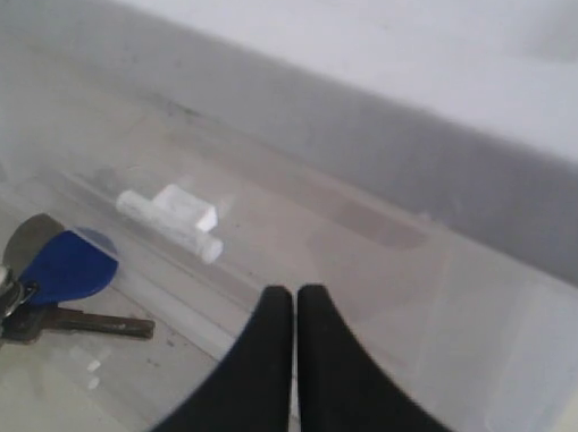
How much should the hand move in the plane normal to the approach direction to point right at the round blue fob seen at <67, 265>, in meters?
It's 0.143 meters left and 0.103 meters down.

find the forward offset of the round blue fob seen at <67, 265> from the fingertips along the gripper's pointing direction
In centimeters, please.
20.9 centimeters or so.

